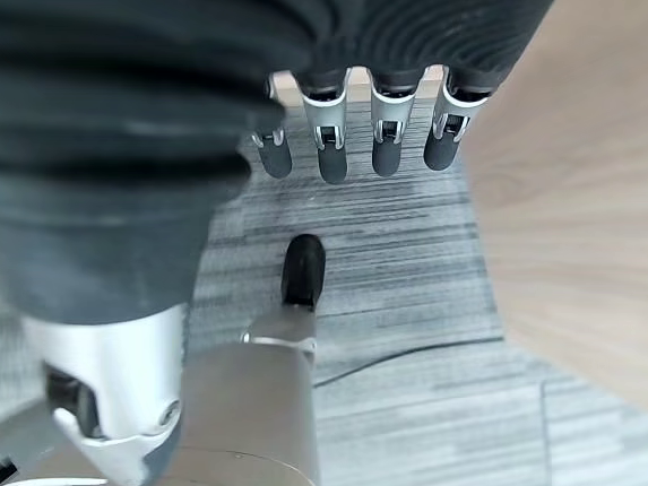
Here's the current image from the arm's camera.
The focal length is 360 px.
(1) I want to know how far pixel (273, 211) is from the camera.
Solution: approximately 57.3cm
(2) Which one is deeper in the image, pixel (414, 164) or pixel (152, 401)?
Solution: pixel (414, 164)
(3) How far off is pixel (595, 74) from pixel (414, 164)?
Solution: approximately 29.2cm
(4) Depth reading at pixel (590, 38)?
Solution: approximately 30.4cm
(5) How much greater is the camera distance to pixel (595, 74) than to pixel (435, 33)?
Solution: approximately 24.7cm
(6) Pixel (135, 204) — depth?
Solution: approximately 6.1cm
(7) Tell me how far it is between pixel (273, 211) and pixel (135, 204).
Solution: approximately 51.6cm
